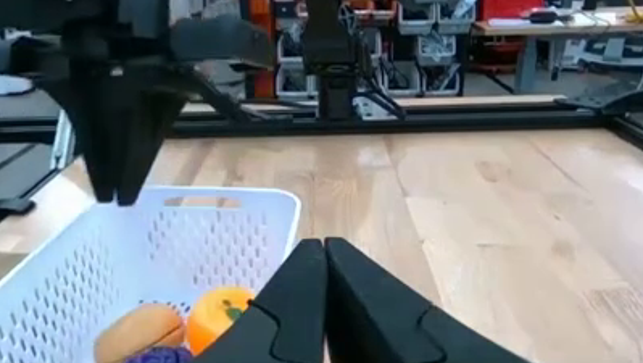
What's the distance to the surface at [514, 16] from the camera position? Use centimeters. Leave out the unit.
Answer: 233.2
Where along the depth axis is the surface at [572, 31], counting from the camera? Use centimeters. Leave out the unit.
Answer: 211.3
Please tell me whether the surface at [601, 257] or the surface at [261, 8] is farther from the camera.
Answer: surface at [261, 8]
